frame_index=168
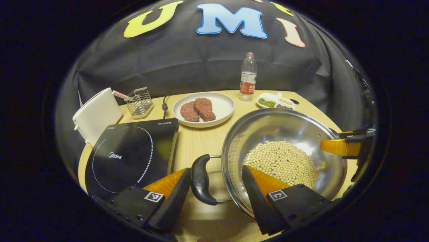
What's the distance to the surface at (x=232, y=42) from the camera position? 36 cm
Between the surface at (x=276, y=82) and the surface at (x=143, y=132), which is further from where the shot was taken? the surface at (x=276, y=82)
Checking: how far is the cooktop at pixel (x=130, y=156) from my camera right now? 16 cm
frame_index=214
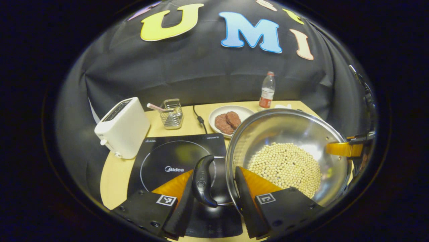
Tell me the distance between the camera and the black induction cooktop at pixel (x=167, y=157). 27 cm
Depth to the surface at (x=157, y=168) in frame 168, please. 15 cm
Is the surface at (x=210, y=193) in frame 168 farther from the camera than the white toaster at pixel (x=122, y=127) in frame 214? no
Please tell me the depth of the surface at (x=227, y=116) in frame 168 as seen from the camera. 29 cm
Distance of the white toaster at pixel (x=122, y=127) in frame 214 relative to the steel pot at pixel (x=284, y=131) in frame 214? 48 cm
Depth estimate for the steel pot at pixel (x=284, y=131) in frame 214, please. 22 cm
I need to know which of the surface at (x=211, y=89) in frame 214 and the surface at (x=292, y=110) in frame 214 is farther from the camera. the surface at (x=211, y=89) in frame 214
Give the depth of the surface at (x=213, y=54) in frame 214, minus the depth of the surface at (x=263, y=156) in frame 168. 22 cm
